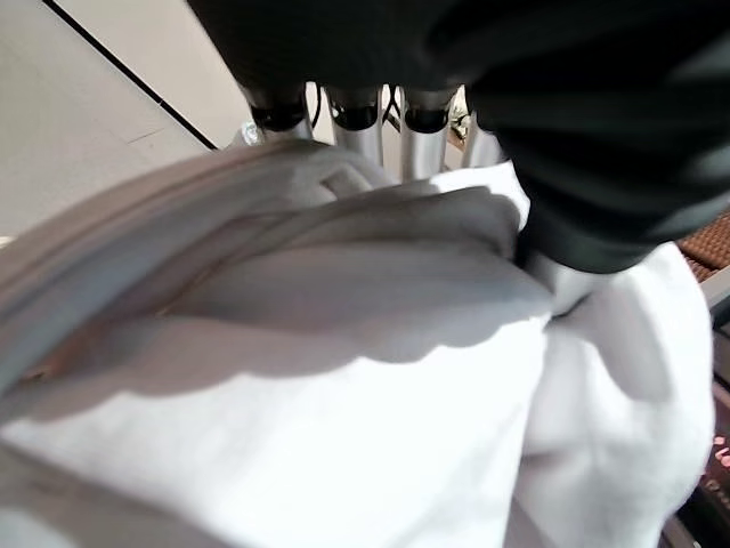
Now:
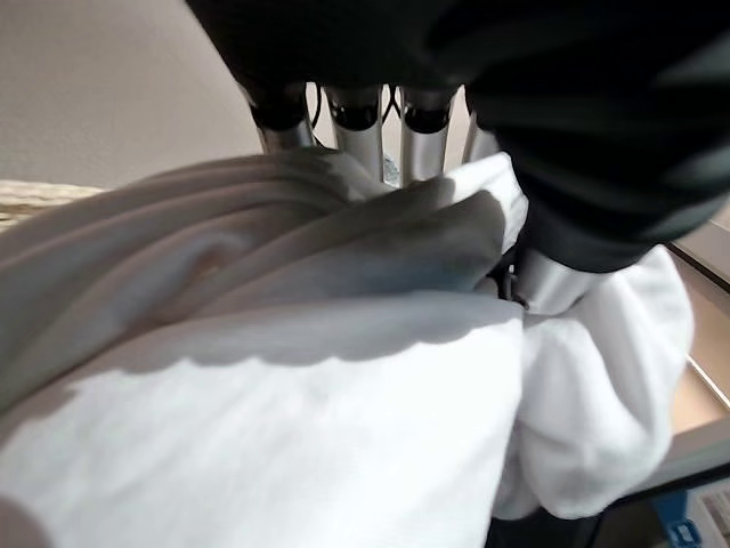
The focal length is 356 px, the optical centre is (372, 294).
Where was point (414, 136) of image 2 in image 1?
on the gripper
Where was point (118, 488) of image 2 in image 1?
out of view
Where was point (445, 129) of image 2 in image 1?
on the gripper
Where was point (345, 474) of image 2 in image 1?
out of view
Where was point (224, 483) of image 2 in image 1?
out of view
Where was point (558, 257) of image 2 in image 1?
on the gripper
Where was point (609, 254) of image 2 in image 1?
on the gripper
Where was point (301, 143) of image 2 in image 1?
on the gripper
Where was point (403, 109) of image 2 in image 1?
on the gripper
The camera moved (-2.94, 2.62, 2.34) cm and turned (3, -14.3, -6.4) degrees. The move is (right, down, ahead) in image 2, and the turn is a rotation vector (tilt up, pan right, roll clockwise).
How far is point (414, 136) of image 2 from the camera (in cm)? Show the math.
Same point in image 1: it moves with the camera, so can't triangulate
Depth ≈ 12.7 cm
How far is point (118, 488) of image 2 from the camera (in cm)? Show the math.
Same point in image 1: out of view, so can't triangulate
Depth ≈ 6.3 cm
